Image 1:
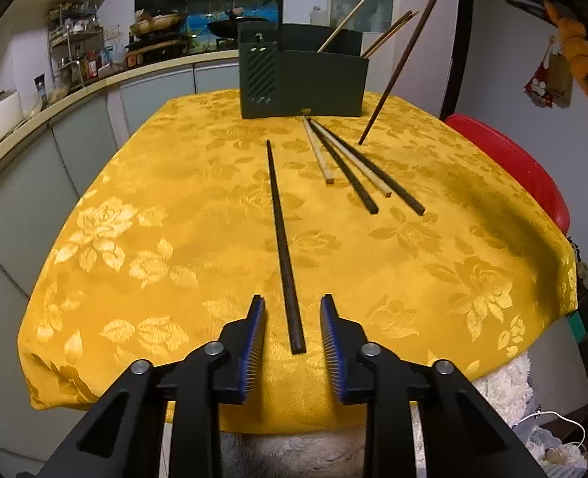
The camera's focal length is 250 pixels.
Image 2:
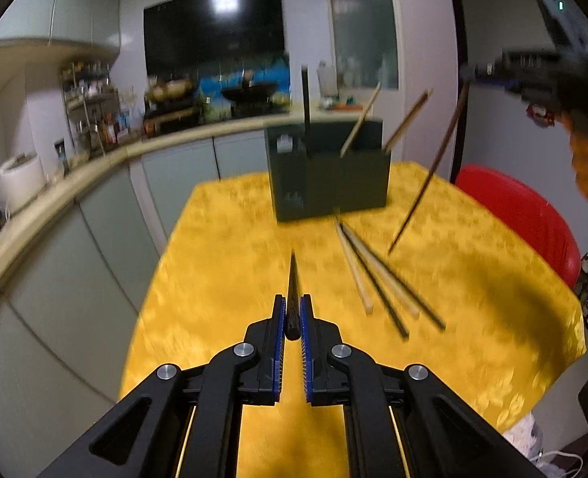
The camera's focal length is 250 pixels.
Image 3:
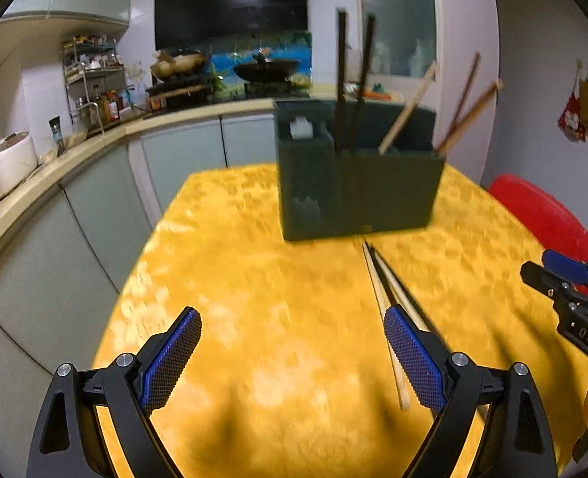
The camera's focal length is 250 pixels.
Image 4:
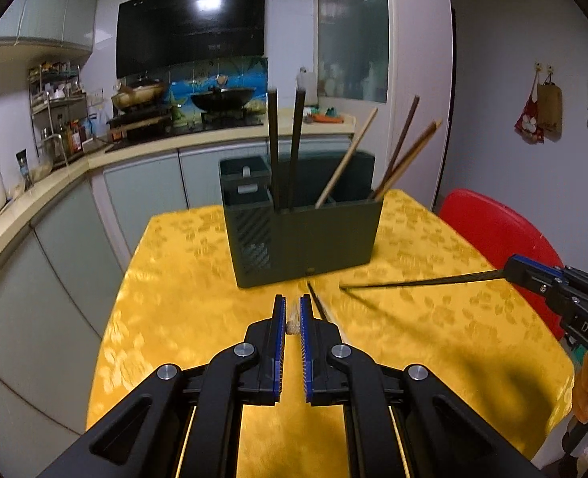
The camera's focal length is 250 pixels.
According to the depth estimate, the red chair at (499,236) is 0.641 metres from the camera.
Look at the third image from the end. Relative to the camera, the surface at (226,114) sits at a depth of 1.239 metres.
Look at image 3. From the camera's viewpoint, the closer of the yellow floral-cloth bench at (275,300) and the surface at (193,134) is the yellow floral-cloth bench at (275,300).
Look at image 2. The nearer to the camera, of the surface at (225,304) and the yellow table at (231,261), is the surface at (225,304).
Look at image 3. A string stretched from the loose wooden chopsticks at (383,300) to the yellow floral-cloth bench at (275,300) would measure 0.107 metres.
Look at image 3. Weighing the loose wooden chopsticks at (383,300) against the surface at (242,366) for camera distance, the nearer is the surface at (242,366).
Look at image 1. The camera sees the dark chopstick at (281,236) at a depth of 0.169 metres.
